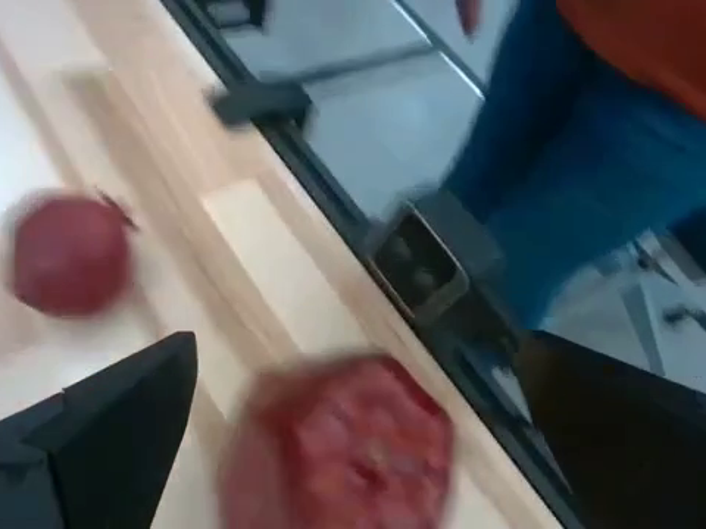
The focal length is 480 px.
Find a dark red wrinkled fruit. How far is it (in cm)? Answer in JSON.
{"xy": [71, 271], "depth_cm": 16.9}
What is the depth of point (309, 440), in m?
0.12
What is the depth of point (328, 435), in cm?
11.7
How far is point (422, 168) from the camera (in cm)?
153.5
